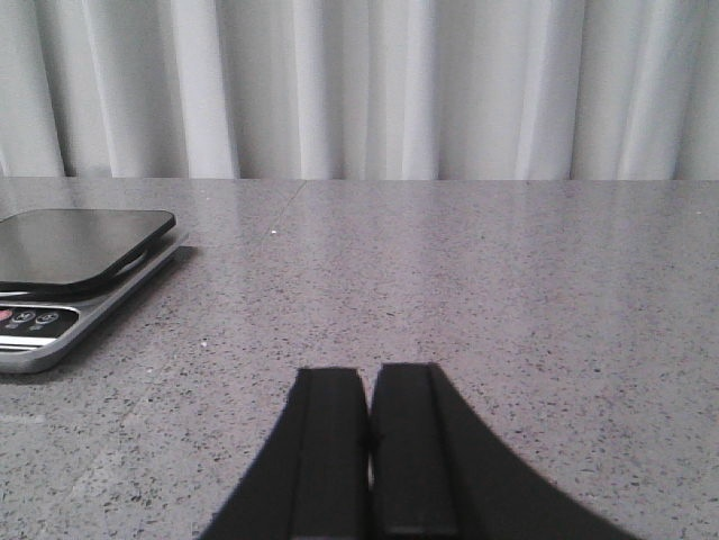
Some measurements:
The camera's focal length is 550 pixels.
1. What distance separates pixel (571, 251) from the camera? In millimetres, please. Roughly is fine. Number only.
464
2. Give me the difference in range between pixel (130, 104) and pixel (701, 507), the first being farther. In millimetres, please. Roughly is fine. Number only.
493
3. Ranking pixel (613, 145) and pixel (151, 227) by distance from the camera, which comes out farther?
pixel (613, 145)
